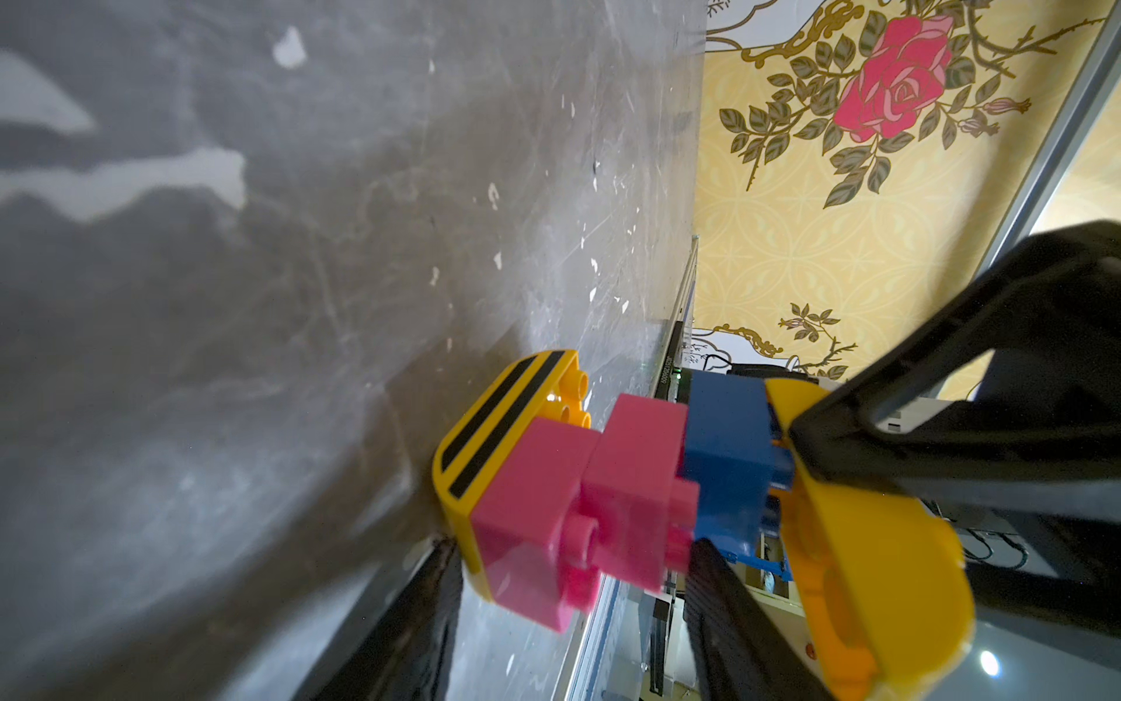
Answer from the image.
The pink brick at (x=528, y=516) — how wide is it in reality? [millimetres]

approximately 26 millimetres

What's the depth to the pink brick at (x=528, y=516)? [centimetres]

approximately 8.0 centimetres

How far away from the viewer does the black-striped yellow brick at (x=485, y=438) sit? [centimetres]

approximately 9.7 centimetres

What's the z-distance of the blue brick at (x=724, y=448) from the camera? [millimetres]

approximately 91 millimetres

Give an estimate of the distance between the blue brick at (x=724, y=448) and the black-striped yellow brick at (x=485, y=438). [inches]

approximately 2.2 inches

